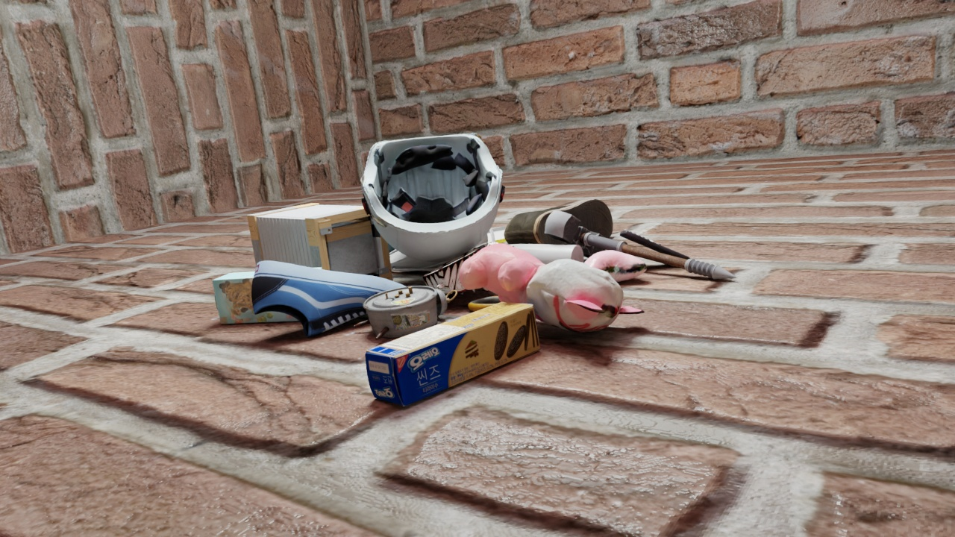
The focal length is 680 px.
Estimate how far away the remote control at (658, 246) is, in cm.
114.5
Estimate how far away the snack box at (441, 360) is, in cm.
75.9
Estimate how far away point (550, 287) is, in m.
0.82
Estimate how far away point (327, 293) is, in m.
0.96
